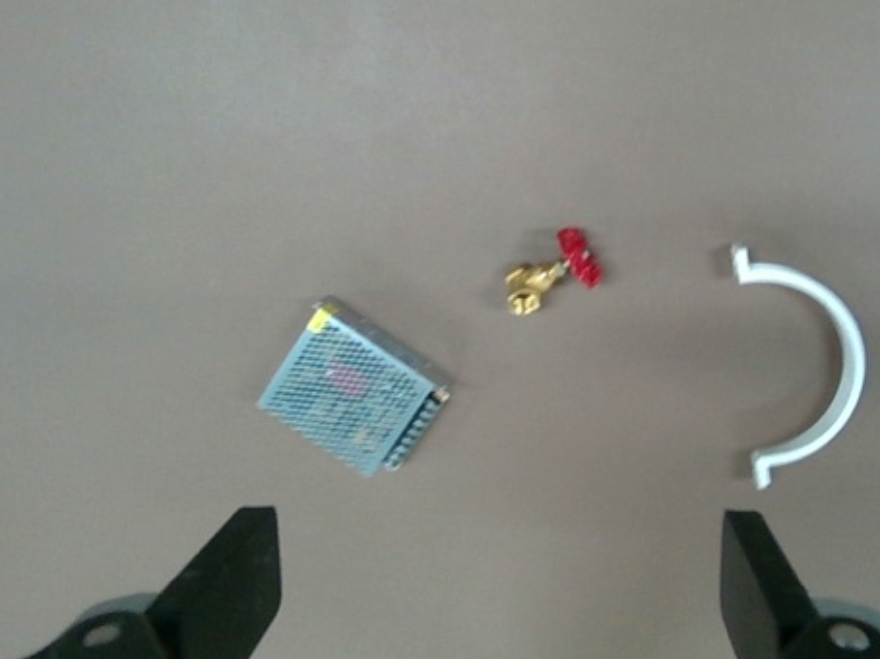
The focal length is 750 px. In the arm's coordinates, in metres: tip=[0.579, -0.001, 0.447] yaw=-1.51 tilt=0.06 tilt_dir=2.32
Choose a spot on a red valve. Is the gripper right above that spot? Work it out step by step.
Red valve: at (576, 254)
Where the gripper would land: (559, 279)
Gap right in the image ~ 0.013 m
Gap up in the image ~ 0.021 m
Image right, in the arm's axes = (cos(yaw), sin(yaw)) = (cos(-1.51), sin(-1.51)) = (0.061, -0.998)
Image up, in the arm's axes = (-sin(yaw), cos(yaw)) = (0.998, 0.061)
Move = gap right * image right + gap up * image up = 0.013 * (0.061, -0.998) + 0.021 * (0.998, 0.061) = (0.022, -0.012) m
Goal = tip + move = (0.579, -0.001) + (0.022, -0.012) = (0.601, -0.013) m
Distance to move = sqrt(0.022**2 + (-0.012)**2) = 0.025 m
Lined up (within 0.02 m)? 0.025 >= 0.02, so no
